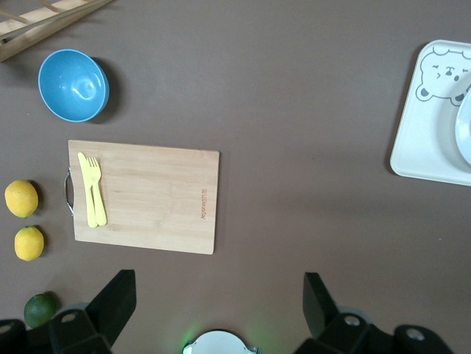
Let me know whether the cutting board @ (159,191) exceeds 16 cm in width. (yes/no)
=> yes
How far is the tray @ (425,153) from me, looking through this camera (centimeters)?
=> 59.0 cm
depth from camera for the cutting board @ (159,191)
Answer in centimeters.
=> 63.0 cm
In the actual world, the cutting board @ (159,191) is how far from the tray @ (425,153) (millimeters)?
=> 572 mm
